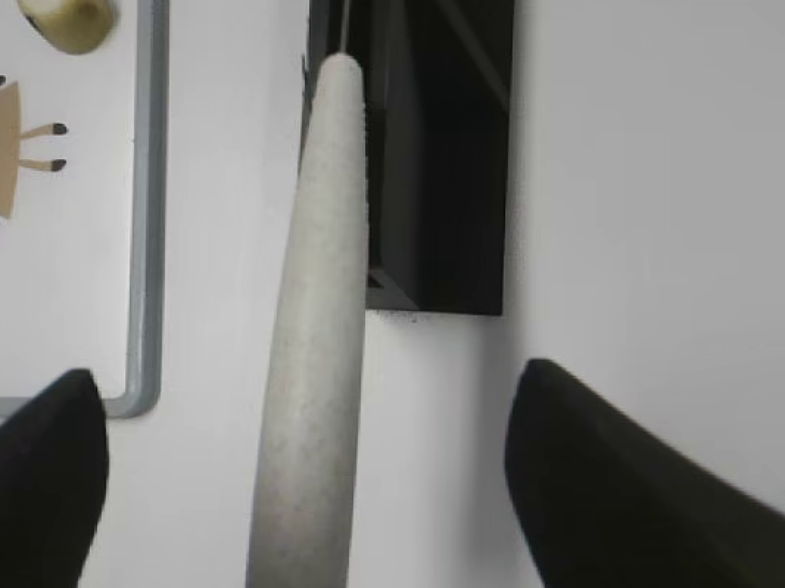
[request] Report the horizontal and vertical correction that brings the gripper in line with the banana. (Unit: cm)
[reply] Left: 9.3 centimetres and up: 5.0 centimetres.
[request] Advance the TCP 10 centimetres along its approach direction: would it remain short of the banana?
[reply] Yes.
